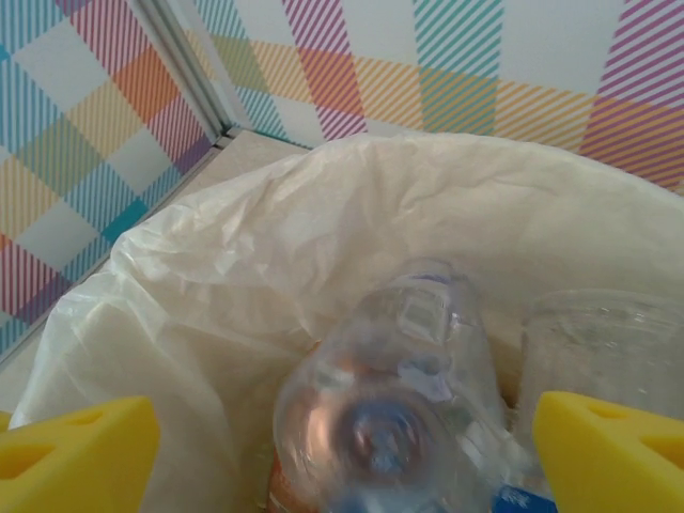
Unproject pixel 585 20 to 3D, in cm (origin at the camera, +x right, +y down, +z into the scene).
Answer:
(19.3, -18.4, 32.3)

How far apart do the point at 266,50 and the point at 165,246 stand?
46.4cm

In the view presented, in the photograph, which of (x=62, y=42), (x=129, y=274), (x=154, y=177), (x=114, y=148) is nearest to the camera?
(x=129, y=274)

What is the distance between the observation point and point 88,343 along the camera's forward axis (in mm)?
180

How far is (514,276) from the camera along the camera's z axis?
0.738ft

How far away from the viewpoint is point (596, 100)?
365 millimetres

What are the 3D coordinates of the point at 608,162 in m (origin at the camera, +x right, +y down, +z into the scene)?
(0.262, -0.092, 0.401)

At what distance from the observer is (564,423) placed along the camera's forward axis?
0.268 ft

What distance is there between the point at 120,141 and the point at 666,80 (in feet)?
2.28

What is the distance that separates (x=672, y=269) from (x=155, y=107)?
736 mm

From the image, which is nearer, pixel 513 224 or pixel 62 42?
pixel 513 224

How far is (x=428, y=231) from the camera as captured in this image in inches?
9.33

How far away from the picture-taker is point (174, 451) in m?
0.23

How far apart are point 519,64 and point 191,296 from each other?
352 millimetres

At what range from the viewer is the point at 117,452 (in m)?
0.08

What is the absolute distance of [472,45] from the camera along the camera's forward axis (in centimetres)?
39.2

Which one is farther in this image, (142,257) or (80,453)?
(142,257)
